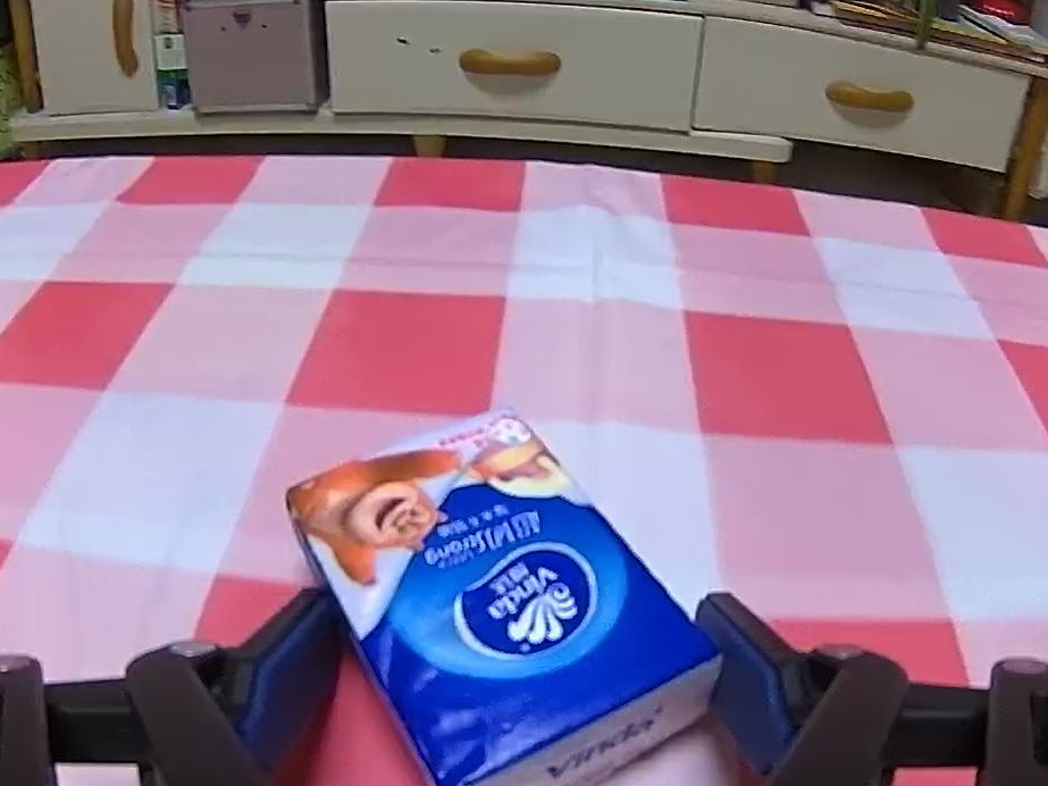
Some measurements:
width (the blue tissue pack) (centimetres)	4.3
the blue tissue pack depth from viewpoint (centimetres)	11.4
